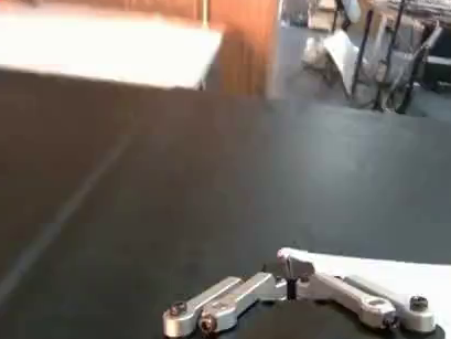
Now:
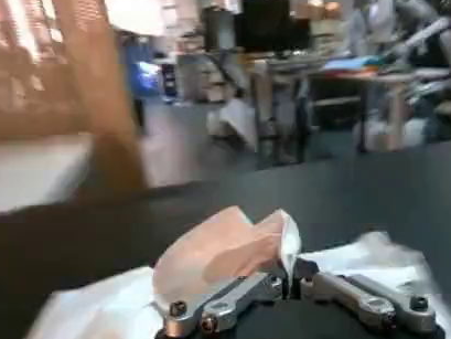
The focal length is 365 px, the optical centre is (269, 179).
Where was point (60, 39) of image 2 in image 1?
out of view
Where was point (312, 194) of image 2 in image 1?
out of view
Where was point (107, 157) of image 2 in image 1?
[231, 55]
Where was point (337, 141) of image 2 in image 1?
[439, 107]
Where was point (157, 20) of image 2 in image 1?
out of view
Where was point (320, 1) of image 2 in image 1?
out of view
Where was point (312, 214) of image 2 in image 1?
out of view
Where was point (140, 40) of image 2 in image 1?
out of view
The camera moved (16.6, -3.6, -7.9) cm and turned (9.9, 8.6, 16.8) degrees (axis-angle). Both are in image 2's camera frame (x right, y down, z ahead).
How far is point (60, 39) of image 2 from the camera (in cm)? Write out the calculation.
Same point in image 1: out of view, so can't triangulate
Depth by eye ~ 109.2 cm
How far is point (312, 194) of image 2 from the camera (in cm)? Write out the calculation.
Same point in image 1: out of view, so can't triangulate
Depth by eye ~ 56.3 cm
